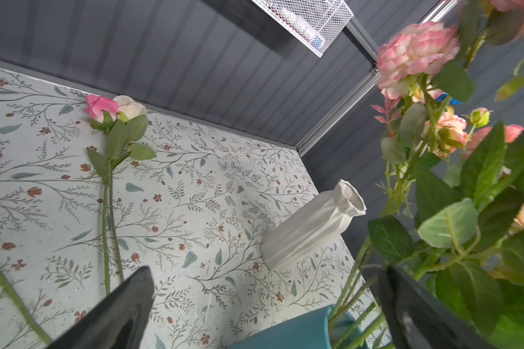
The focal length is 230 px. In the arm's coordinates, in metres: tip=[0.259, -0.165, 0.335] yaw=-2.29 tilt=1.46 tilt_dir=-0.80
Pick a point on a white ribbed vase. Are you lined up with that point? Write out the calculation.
White ribbed vase: at (315, 225)
Where the gripper would land, going straight down: below the picture
Offset right in the picture ~ 0.238 m
Offset up in the picture ~ 0.234 m
Picture right, in the arm's axes = (cos(yaw), sin(yaw)) = (cos(-2.29), sin(-2.29)) = (-0.659, -0.752)
Picture up, in the arm's axes = (-sin(yaw), cos(yaw)) = (0.752, -0.659)
Move = offset right * picture right + offset up * picture up = 0.238 * (-0.659, -0.752) + 0.234 * (0.752, -0.659) = (0.019, -0.333) m
Goal = tip + move = (0.259, -0.165) + (0.019, -0.333) = (0.278, -0.498) m
Length of the move = sqrt(0.019**2 + (-0.333)**2) = 0.334 m
Lined up (within 0.02 m)? 0.334 >= 0.02, so no
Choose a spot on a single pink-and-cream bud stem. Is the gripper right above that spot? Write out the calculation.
Single pink-and-cream bud stem: at (107, 153)
Where the gripper would land, going straight down: below the picture
Offset right in the picture ~ -0.134 m
Offset up in the picture ~ 0.283 m
Picture right, in the arm's axes = (cos(yaw), sin(yaw)) = (cos(-2.29), sin(-2.29)) = (-0.659, -0.752)
Picture up, in the arm's axes = (-sin(yaw), cos(yaw)) = (0.752, -0.659)
Move = offset right * picture right + offset up * picture up = -0.134 * (-0.659, -0.752) + 0.283 * (0.752, -0.659) = (0.301, -0.086) m
Goal = tip + move = (0.259, -0.165) + (0.301, -0.086) = (0.560, -0.251) m
Length of the move = sqrt(0.301**2 + (-0.086)**2) = 0.313 m
Lined up (within 0.02 m)? 0.313 >= 0.02, so no
